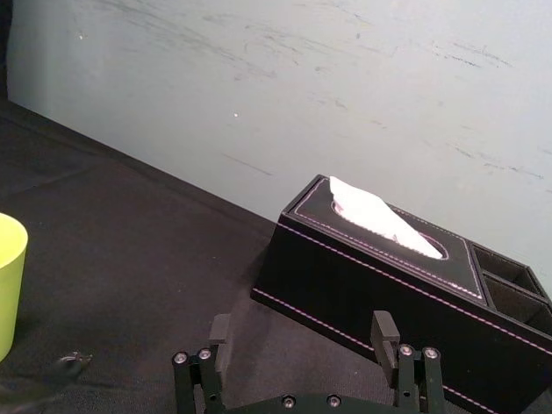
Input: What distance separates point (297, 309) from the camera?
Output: 30.8 centimeters
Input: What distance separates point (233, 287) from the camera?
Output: 32.8 centimeters
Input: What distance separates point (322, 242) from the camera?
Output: 27.5 centimeters
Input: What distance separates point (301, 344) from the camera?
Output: 29.2 centimeters
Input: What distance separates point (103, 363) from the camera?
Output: 22.6 centimeters
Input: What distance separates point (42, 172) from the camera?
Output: 39.6 centimeters
